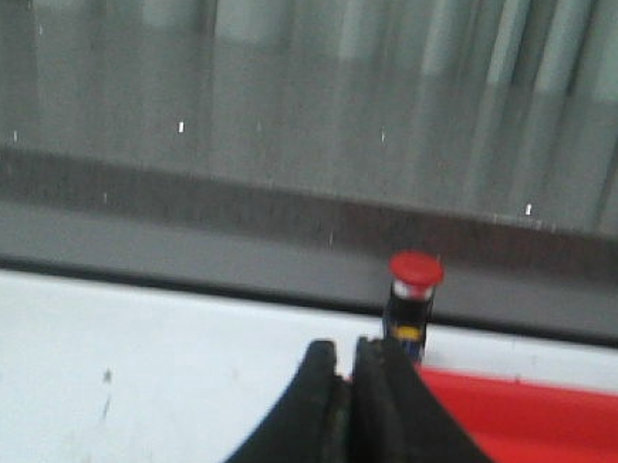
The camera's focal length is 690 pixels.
Pixel (557, 445) is how far from the red button at (412, 296) (centimeters)? -> About 12.9 centimetres, straight-line.
What's the camera's distance to pixel (289, 334) (centimeters)? -> Roughly 51.8 centimetres.
Estimate the camera's range to the red button at (412, 296). (in centimeters) -> Its depth is about 46.3 centimetres.
